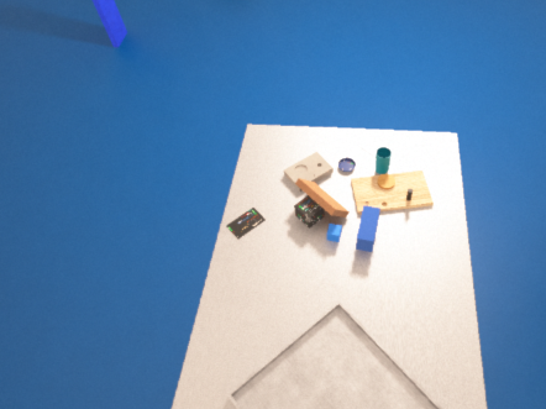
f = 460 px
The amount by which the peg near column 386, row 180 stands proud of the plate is 0.3 in.
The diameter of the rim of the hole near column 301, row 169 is 1.4 in.
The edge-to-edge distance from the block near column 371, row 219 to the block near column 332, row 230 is 1.7 in.
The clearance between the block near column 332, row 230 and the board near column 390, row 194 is 2.6 in.
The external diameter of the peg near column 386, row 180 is 1.8 in.
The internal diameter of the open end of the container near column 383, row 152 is 1.5 in.
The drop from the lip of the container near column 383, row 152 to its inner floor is 2.3 in.
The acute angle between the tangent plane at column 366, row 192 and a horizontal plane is 0°.
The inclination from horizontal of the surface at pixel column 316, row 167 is 1°.
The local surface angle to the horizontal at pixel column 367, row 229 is 1°.
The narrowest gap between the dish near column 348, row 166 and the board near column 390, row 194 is 1.0 in.
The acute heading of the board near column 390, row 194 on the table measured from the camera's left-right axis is 3°.
